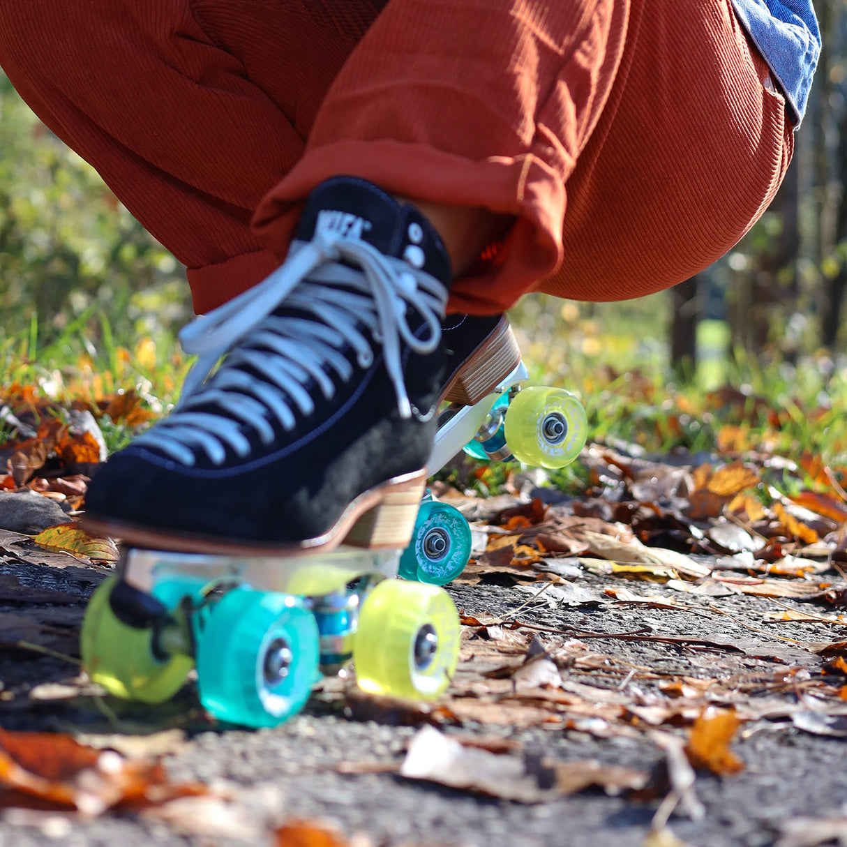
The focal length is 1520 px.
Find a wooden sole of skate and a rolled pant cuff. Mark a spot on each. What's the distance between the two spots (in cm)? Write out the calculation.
Wooden sole of skate: at (351, 527), depth ~ 78.9 cm
Rolled pant cuff: at (448, 187), depth ~ 74.6 cm
Offset in the image plane ~ 17.7 cm
Depth offset = 78.9 - 74.6 = 4.3 cm
Total distance = sqrt(offset in the image plane**2 + depth offset**2) = sqrt(17.7**2 + 4.3**2) = 18.2 cm
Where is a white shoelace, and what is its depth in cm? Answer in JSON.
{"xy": [296, 344], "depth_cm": 74.9}
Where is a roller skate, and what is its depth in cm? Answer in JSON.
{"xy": [296, 478], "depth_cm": 72.3}
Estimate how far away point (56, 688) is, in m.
0.72
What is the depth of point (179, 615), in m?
0.71
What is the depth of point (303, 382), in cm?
74.1
